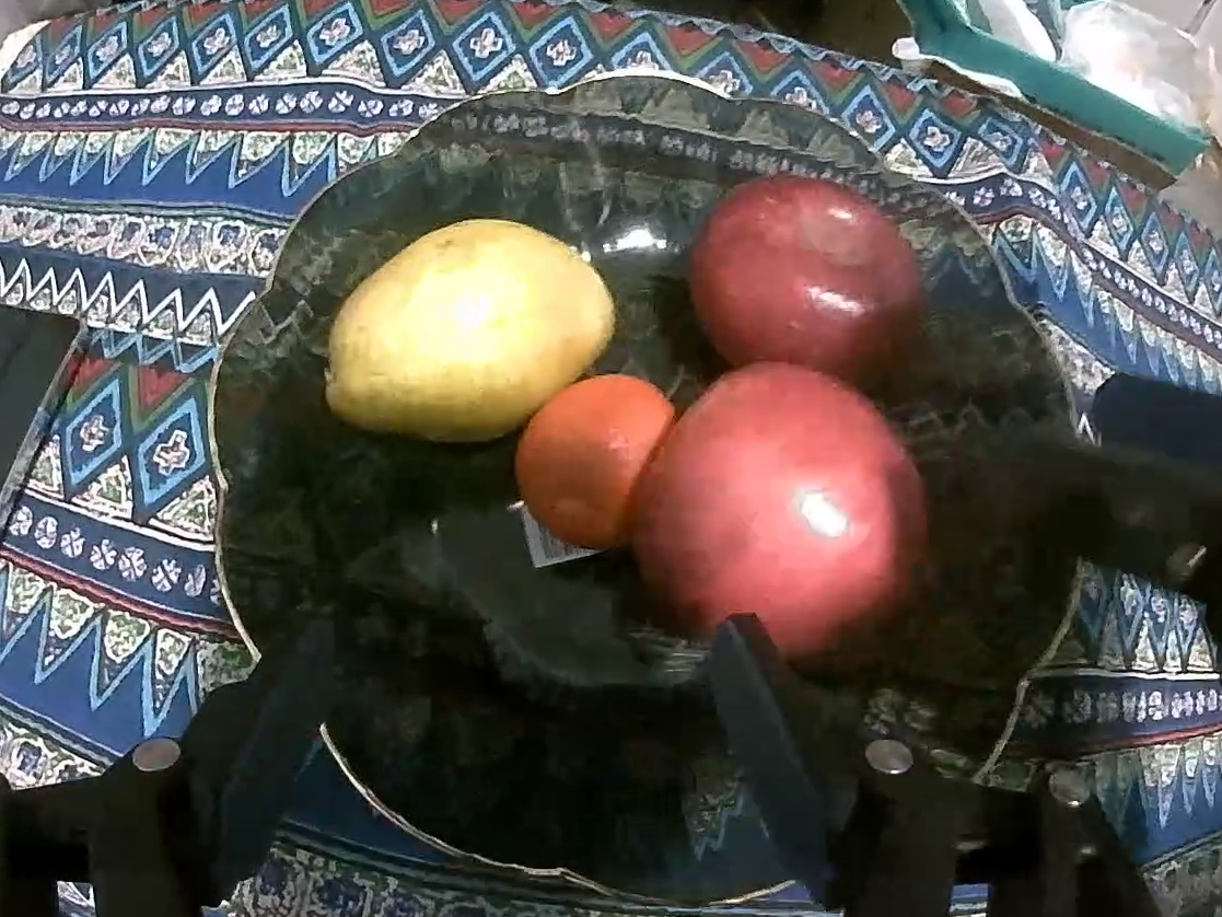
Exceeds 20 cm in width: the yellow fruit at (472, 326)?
no
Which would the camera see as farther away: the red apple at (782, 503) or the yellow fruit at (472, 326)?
The yellow fruit is the farther one.
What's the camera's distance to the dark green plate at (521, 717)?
About 16.9 cm from the camera.
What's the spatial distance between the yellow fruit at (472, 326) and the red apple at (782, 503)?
Around 8.4 cm.
